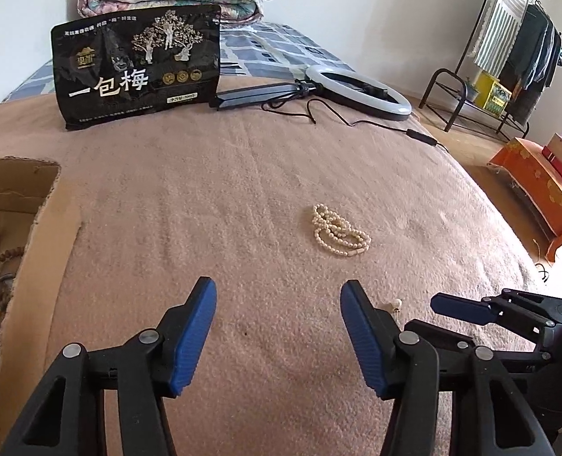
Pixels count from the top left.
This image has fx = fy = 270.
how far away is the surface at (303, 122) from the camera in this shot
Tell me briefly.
Measured from the camera, the surface at (303, 122) is 38.6 centimeters away.
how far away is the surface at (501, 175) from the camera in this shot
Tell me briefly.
Measured from the camera, the surface at (501, 175) is 126.0 centimeters away.
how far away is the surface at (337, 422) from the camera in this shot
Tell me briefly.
Measured from the camera, the surface at (337, 422) is 14.4 centimeters away.
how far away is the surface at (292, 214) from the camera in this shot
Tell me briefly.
Measured from the camera, the surface at (292, 214) is 25.6 centimeters away.
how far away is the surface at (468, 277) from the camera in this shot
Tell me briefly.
Measured from the camera, the surface at (468, 277) is 25.3 centimeters away.
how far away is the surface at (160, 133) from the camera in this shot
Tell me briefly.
Measured from the camera, the surface at (160, 133) is 29.8 centimeters away.
